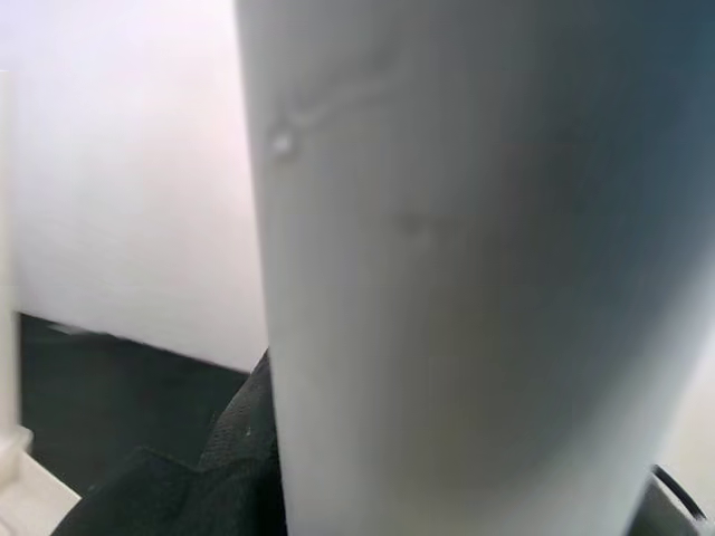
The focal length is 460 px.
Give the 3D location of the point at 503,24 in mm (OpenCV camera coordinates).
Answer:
(34, -60, 112)

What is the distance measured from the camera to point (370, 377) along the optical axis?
130 mm

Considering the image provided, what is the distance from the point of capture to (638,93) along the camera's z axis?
0.114 meters

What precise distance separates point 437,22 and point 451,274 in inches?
2.67

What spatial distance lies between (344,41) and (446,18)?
51mm

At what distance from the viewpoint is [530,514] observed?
7.6 centimetres

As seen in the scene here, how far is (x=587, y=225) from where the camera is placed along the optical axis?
12.7 centimetres

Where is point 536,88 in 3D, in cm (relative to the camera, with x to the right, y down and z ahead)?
(4.3, -4.4, 11.2)

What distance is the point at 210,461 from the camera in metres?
0.069

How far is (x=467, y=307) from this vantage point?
123 millimetres

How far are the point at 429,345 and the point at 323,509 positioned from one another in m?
0.059

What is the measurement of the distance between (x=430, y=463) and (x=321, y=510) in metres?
0.026

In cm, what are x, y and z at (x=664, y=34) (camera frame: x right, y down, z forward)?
(7.2, -5.7, 11.0)

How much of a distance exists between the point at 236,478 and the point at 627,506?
0.196 ft

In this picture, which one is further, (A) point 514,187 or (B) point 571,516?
(A) point 514,187

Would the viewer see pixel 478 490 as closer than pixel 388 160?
Yes

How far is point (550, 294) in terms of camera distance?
4.90 inches

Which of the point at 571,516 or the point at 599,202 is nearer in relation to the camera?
the point at 571,516

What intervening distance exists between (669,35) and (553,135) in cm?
3.6

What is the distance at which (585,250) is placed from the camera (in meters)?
0.132

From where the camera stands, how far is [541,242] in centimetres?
12.0
